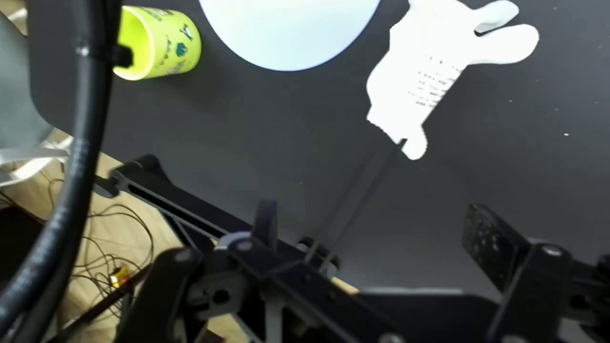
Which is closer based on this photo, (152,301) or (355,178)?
(152,301)

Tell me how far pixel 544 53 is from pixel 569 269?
347 millimetres

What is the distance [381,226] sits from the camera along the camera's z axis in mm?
507

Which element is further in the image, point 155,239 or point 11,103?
point 155,239

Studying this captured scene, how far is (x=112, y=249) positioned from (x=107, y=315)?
23.58 inches

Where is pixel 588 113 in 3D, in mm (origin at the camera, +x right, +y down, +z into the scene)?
(300, -64, 372)

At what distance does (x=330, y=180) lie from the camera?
0.508 m

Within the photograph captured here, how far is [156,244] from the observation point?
193.0 centimetres

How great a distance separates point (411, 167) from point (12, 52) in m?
1.314

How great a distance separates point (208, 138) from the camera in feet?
1.820

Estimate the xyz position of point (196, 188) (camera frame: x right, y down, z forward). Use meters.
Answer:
(-0.190, 0.027, 0.601)

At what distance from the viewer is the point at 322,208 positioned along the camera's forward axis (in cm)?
53.0

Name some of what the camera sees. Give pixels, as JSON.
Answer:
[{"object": "thick black cable", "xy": [81, 152]}]

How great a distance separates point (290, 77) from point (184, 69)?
0.516ft

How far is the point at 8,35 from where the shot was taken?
3.681 feet

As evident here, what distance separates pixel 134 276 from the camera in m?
2.038

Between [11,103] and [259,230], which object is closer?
[259,230]

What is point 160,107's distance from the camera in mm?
567
